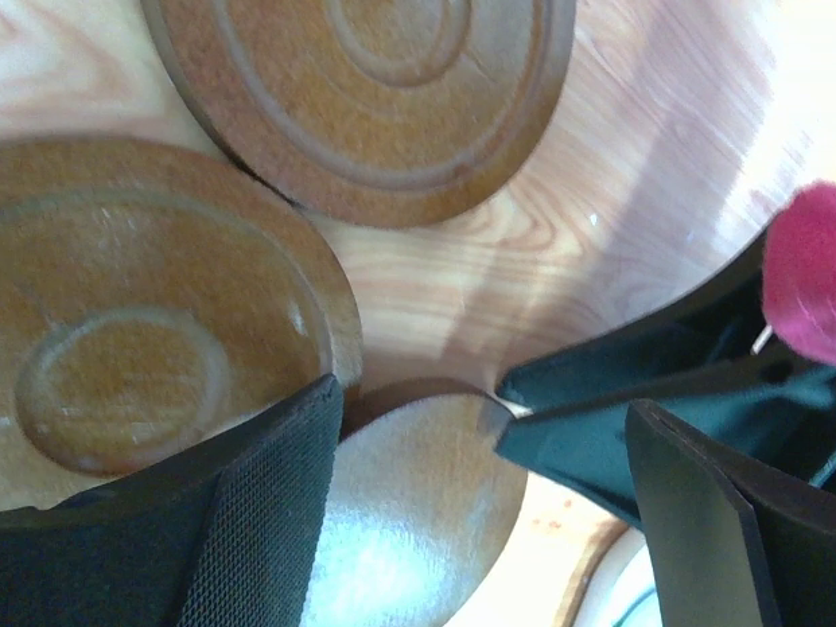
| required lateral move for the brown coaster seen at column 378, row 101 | Left. |
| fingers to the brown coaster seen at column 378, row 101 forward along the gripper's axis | 2.0 in. |
